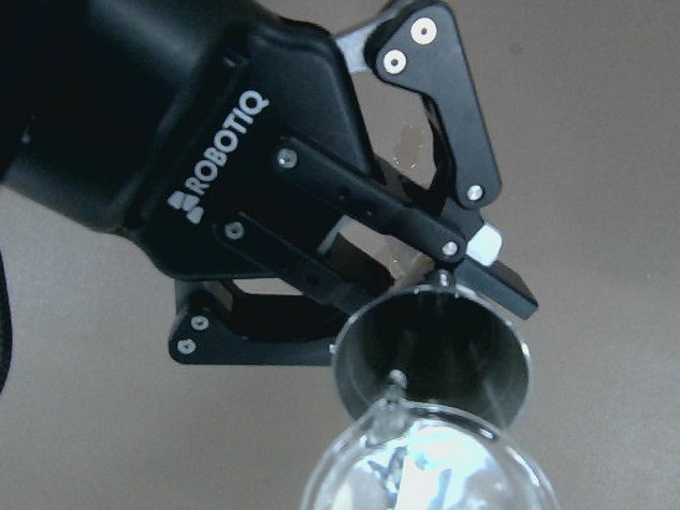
> In the actual world, the spot at x=371, y=264 is how far from the spot at x=286, y=191, in centimetres?
~4 cm
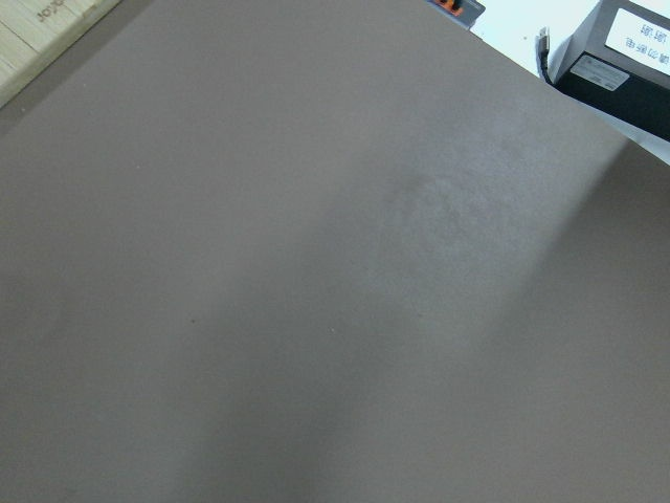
> In the actual world, the spot at x=355, y=397 is how far from the spot at x=147, y=465, in centimetres?
~16 cm
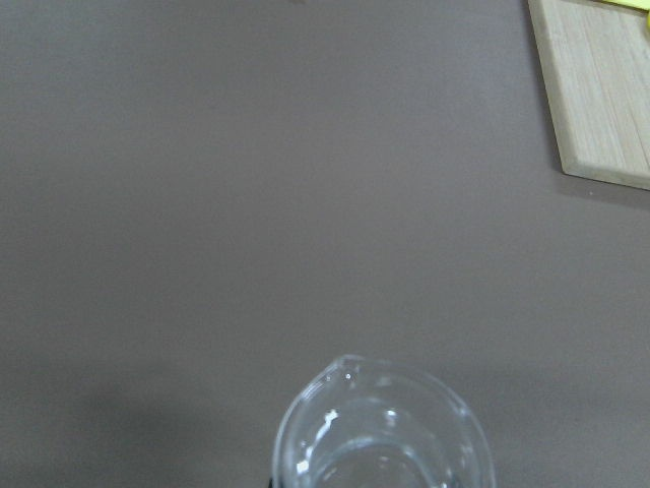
> In the actual world, the spot at x=621, y=258 is how far from the spot at x=99, y=301, in centimetres?
~35 cm
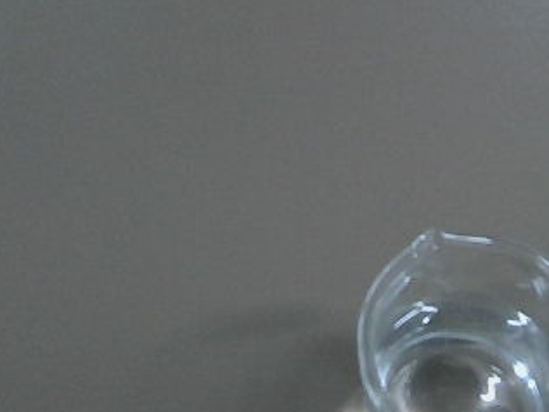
> In the actual world, the spot at x=201, y=193 is how far from the spot at x=111, y=212, in centimetres?
~3 cm
